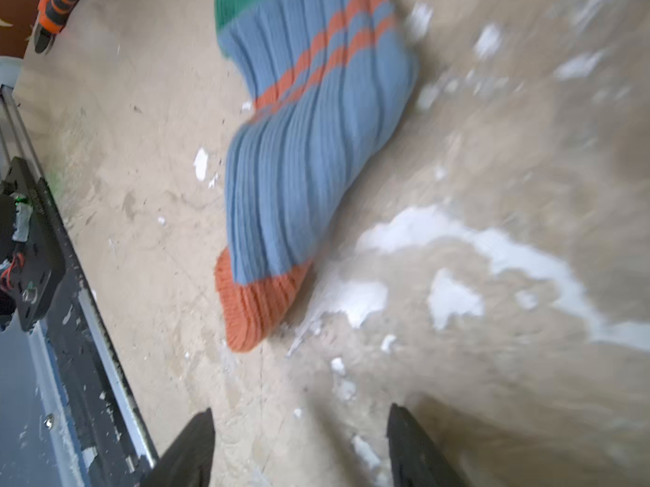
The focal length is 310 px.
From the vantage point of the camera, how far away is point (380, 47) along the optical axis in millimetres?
106

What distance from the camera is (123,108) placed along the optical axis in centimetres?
22.6

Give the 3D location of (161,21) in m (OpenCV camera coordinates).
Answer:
(-0.115, -0.145, 0.213)

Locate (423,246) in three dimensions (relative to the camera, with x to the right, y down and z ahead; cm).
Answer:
(3.1, 0.1, 10.6)

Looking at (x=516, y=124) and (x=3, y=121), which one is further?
(x=3, y=121)

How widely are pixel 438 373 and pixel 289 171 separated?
0.07 meters

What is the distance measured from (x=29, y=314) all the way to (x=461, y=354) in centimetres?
33.2

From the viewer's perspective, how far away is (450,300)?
3.94 inches

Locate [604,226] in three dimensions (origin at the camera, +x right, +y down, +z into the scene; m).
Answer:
(0.069, -0.004, 0.086)

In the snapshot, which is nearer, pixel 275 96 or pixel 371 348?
pixel 371 348

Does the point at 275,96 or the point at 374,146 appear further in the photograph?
the point at 275,96

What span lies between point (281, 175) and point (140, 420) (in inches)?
6.24

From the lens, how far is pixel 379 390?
10.6 centimetres

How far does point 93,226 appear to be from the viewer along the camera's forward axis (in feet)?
0.74

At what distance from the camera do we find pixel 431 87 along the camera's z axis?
113 mm

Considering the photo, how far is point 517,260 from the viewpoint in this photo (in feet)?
0.31

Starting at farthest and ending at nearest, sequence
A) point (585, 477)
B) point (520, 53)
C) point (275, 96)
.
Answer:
point (275, 96)
point (520, 53)
point (585, 477)

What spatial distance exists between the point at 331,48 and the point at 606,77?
8.2 cm

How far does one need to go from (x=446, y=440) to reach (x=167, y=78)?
0.23m

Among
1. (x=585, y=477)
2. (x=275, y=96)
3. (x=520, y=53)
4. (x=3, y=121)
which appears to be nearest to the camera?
(x=585, y=477)

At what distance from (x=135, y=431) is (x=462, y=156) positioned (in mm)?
206

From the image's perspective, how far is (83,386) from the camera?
200 millimetres

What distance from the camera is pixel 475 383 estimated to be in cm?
9.4
